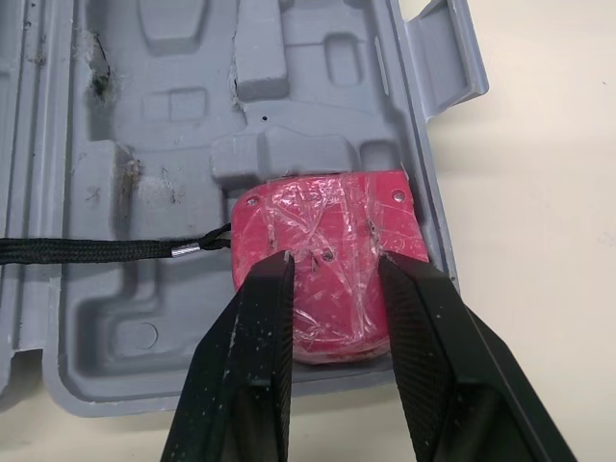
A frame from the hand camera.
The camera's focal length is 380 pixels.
Query: How far away from the viewer does pixel x=398, y=140 sit? A rough figure will do.
Result: 13 cm from the camera.
Query: How much farther away does pixel x=216, y=118 sit than pixel x=70, y=362? A rough figure will do.
Result: About 3 cm.
Query: Depth of pixel x=304, y=81 from the viewer? A rough figure will do.
Result: Approximately 14 cm.
